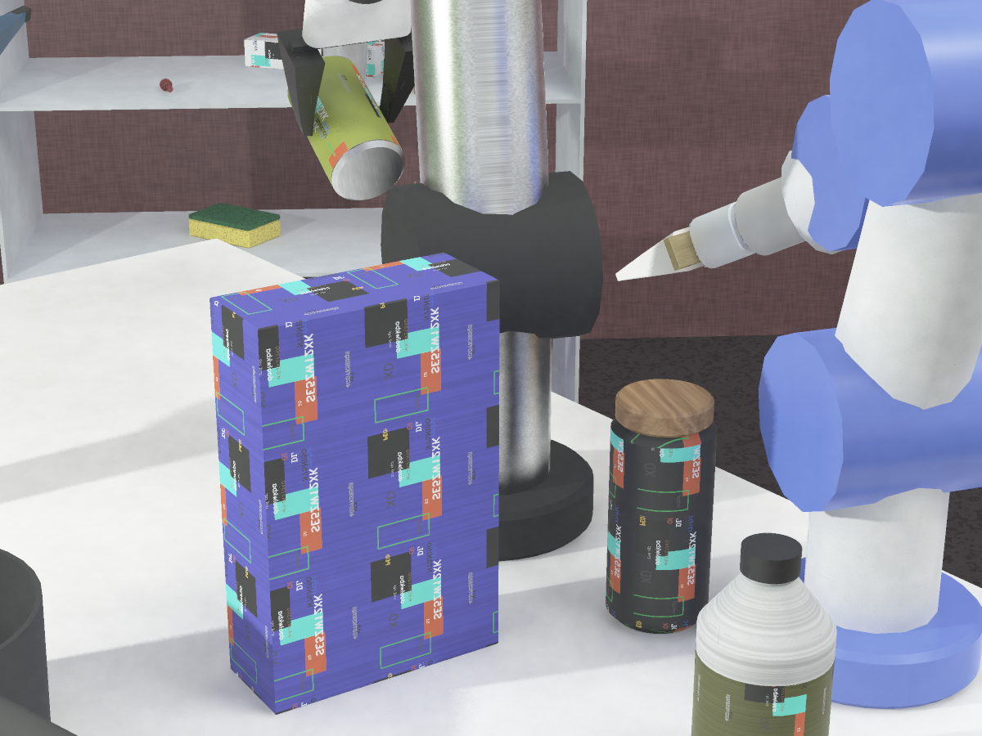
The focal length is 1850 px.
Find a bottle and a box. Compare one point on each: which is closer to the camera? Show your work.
Bottle: pixel (764, 649), depth ≈ 90.1 cm
Box: pixel (358, 474), depth ≈ 101.6 cm
Depths: 90.1 < 101.6
Answer: bottle
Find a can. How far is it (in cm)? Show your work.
Pixel: (353, 135)
Edge pixels: (312, 147), (379, 109)
Size in the image = √((379 - 312)² + (147 - 109)²) = 77 px
Physical size ≈ 6.5 cm
Depth = focal length × physical size / size in the image = 1850 × 6.5 / 77 = 156.2 cm
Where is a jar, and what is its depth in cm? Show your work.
Pixel: (660, 504)
Edge pixels: (655, 633), (665, 380)
Size in the image = √((665 - 655)² + (633 - 380)²) = 253 px
Physical size ≈ 15.3 cm
Depth = focal length × physical size / size in the image = 1850 × 15.3 / 253 = 111.9 cm
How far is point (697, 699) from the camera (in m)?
0.937
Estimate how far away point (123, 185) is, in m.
3.244
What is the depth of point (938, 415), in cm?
99.9
